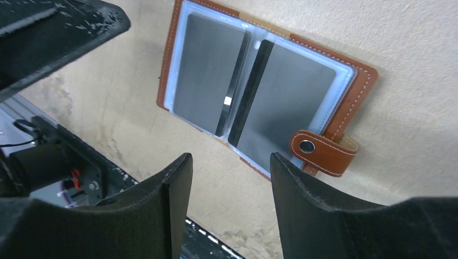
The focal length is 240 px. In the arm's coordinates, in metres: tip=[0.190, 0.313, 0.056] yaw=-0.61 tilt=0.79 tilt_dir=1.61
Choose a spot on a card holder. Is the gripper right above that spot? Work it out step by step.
Card holder: at (357, 86)
Going straight down, the gripper lands at: (255, 142)
Gap right in the image ≈ 0.064 m
Gap up in the image ≈ 0.045 m
Image right, in the arm's axes = (cos(yaw), sin(yaw)) = (cos(-0.61), sin(-0.61)) = (0.820, -0.573)
Image up, in the arm's axes = (-sin(yaw), cos(yaw)) = (0.573, 0.820)
Move = gap right × image right + gap up × image up = 0.064 × (0.820, -0.573) + 0.045 × (0.573, 0.820) = (0.078, 0.000) m
New position = tip + move = (0.190, 0.313) + (0.078, 0.000) = (0.268, 0.313) m
Distance to move = √(0.078² + 0.000²) = 0.078 m
Lined up (within 0.02 m)? 0.078 ≥ 0.02, so no
